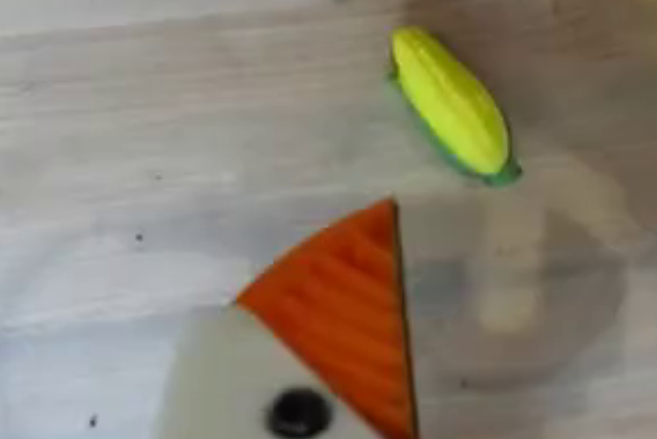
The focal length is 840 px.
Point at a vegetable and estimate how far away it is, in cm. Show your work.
Position in the image: (451, 104)
Edges: (398, 25), (506, 180)
Size in the image = √((506 − 398)² + (180 − 25)²) = 189 px
Actual size ≈ 9.4 cm
Depth = focal length × actual size / size in the image = 840 × 9.4 / 189 = 41.8 cm
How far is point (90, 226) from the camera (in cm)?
41.3
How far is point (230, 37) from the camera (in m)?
0.436
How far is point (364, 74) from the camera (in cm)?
44.3
